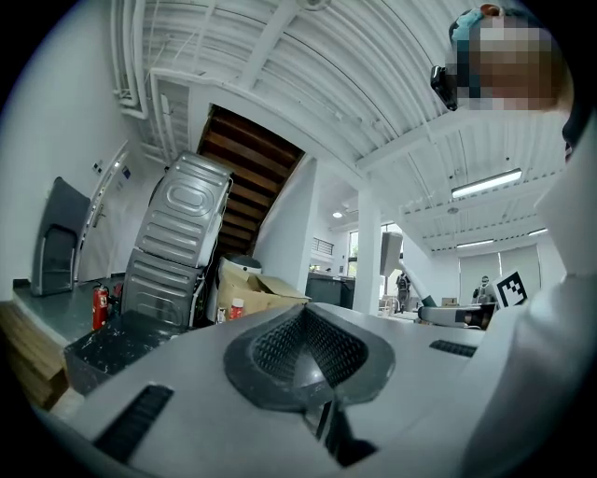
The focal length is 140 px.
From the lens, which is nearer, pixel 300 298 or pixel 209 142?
pixel 300 298

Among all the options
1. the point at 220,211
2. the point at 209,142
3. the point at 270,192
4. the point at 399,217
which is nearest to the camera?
the point at 220,211

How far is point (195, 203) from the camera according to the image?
0.872 metres

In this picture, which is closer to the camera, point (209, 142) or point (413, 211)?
point (209, 142)

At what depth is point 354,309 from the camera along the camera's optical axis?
152.1 centimetres

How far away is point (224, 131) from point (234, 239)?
187.0 cm

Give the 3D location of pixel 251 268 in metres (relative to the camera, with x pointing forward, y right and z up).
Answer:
(1.635, -0.590, -0.391)

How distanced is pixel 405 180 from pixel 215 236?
2761 millimetres

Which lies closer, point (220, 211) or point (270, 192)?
point (220, 211)

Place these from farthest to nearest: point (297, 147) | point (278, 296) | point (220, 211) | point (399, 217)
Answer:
point (399, 217), point (297, 147), point (220, 211), point (278, 296)

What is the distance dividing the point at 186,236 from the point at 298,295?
0.888 meters

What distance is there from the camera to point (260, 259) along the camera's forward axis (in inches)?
87.23

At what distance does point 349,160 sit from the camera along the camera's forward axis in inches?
64.02

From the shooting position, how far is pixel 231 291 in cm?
72.2

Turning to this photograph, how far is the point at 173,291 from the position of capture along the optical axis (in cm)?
71.4

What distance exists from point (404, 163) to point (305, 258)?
1947 mm

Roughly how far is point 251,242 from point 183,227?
70.55 inches

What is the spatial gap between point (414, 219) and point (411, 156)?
1922mm

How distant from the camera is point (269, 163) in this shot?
5.677 ft

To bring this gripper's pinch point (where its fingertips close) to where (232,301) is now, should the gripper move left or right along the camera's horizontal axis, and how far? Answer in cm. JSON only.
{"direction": "left", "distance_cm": 36.6}

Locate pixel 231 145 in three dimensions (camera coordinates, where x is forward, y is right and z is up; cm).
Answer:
(145.2, -83.6, 111.9)

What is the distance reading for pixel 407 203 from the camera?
2479 millimetres

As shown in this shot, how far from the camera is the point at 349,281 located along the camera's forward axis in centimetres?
183.1

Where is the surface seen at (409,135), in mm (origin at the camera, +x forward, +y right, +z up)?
(1158, 1258, 1152)

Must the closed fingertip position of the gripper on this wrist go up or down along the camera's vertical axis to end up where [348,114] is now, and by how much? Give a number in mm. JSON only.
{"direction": "up", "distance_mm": 1384}

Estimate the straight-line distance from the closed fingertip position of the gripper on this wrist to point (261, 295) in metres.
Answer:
0.775

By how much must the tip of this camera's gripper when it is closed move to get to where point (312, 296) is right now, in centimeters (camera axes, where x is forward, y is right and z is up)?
(126.9, 11.5, -56.6)
